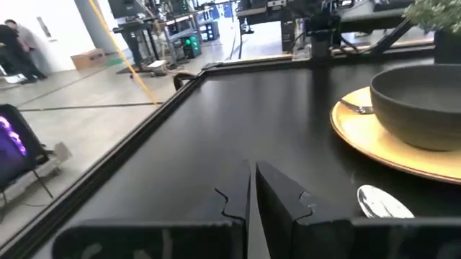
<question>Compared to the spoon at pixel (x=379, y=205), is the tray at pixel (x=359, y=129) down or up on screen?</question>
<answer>up</answer>
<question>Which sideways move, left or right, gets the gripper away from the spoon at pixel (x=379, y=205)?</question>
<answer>left</answer>
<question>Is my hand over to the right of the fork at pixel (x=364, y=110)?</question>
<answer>No.</answer>
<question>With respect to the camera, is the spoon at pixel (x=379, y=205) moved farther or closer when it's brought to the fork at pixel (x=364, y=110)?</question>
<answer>farther</answer>
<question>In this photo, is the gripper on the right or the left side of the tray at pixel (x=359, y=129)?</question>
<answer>left</answer>
